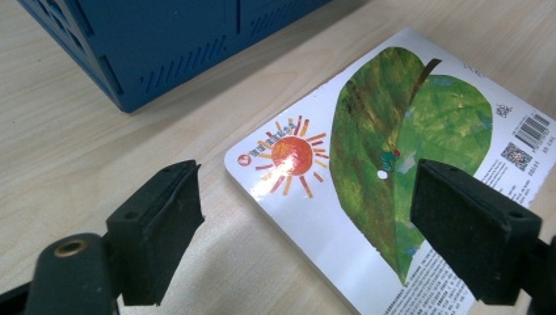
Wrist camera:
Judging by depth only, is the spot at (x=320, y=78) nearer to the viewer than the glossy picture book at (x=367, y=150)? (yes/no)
No.
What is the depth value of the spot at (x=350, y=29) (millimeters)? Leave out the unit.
232
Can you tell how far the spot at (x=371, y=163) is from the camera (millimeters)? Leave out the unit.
152
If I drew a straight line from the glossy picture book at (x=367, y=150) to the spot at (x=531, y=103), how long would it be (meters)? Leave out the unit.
0.16
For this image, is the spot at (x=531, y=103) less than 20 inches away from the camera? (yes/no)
Yes.
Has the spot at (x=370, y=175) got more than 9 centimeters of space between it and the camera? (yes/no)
Yes.
